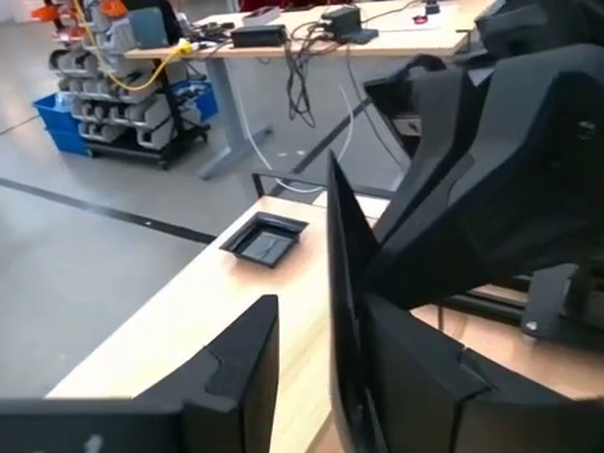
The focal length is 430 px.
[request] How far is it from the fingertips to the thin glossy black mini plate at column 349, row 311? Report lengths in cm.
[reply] I estimate 0.7 centimeters.
